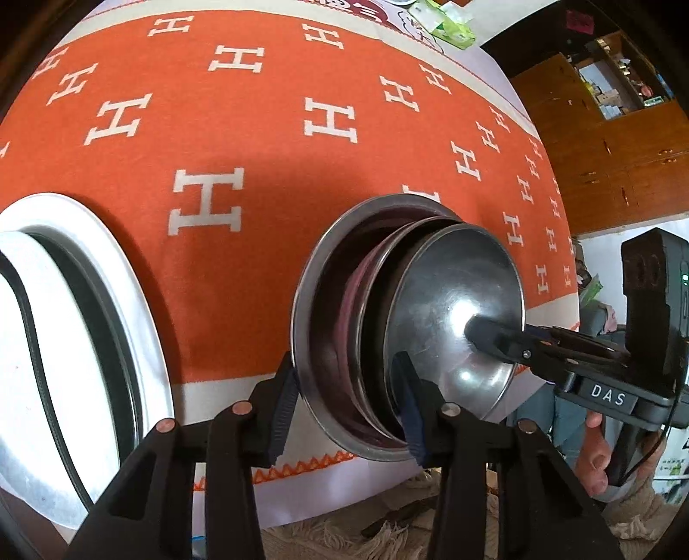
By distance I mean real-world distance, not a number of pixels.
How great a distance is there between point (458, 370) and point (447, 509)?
12.2cm

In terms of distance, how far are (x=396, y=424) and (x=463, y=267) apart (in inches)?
3.63

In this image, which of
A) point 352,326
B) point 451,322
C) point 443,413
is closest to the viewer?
point 443,413

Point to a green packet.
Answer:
[452, 26]

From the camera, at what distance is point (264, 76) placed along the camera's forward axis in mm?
160

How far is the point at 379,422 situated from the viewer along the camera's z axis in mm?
103

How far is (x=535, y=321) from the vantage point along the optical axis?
0.998 ft

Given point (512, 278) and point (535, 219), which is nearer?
point (512, 278)

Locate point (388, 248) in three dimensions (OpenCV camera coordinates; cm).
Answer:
(1.8, -1.7, 10.2)

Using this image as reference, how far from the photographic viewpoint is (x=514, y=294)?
5.48 inches

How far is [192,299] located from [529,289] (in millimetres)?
382

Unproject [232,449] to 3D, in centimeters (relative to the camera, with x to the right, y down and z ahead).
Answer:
(-3.0, 4.2, 5.8)

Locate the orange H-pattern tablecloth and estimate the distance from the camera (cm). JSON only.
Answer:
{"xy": [215, 129], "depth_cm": 14.2}

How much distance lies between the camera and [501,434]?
0.065 m

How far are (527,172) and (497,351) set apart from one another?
410mm

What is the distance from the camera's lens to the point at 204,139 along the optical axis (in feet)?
0.454

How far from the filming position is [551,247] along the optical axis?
0.365m

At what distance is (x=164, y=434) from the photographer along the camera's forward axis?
6.0cm

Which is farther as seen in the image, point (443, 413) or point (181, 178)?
point (181, 178)
